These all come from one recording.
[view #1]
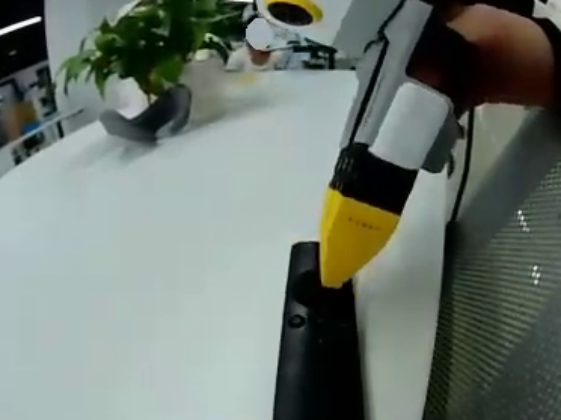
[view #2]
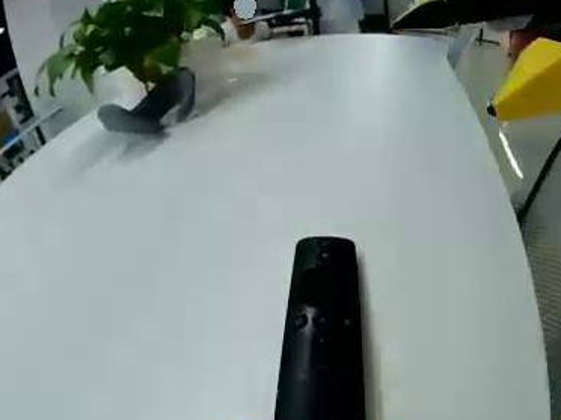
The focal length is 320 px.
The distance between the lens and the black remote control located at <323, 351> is 12.1 cm.
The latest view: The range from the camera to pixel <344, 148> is 32.3 cm.
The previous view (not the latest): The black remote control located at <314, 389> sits 11.8 cm from the camera.
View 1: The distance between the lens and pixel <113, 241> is 26.5 cm.
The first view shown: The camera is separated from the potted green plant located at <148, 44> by 50.1 cm.
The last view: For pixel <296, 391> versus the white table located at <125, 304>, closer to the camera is pixel <296, 391>.
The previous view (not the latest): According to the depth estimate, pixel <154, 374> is 14.5 cm from the camera.
